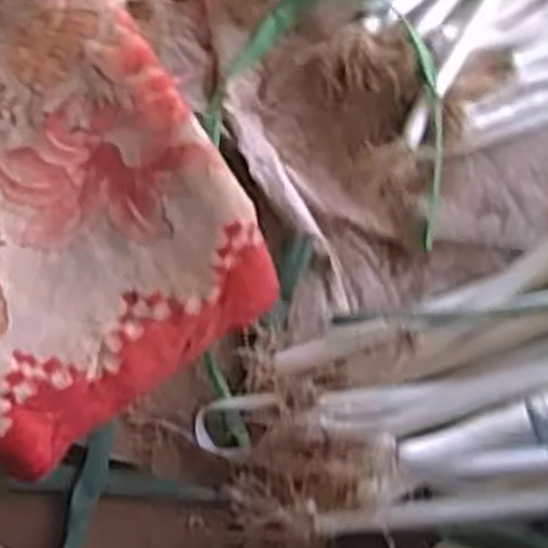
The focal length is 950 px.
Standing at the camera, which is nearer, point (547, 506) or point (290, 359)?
point (547, 506)

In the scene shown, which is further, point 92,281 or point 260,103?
point 260,103

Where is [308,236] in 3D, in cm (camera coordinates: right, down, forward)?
(3.7, -4.0, 100.7)

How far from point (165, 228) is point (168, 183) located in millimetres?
39

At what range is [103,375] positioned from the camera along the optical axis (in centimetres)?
83.0

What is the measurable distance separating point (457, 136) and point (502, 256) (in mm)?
136

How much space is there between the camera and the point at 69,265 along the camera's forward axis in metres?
0.823

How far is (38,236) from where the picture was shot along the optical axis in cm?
82.9

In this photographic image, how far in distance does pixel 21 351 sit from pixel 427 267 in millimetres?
452

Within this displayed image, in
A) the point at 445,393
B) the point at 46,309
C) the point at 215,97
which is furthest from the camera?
the point at 215,97

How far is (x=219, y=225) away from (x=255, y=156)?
204 millimetres

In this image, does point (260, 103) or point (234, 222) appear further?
point (260, 103)

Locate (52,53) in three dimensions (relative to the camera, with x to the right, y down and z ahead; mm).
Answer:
(-200, -198, 839)

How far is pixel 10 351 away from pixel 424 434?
372 millimetres

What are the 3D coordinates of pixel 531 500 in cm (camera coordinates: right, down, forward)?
(22.5, 19.7, 85.5)

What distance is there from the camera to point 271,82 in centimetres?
106.5

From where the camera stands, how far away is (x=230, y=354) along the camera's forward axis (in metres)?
0.998

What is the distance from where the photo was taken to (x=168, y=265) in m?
0.830

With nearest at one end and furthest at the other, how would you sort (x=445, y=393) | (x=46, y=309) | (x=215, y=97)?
1. (x=46, y=309)
2. (x=445, y=393)
3. (x=215, y=97)

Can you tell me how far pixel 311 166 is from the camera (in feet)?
3.438

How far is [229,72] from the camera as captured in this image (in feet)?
3.470

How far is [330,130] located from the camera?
1.049m

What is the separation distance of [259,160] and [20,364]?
1.156 ft
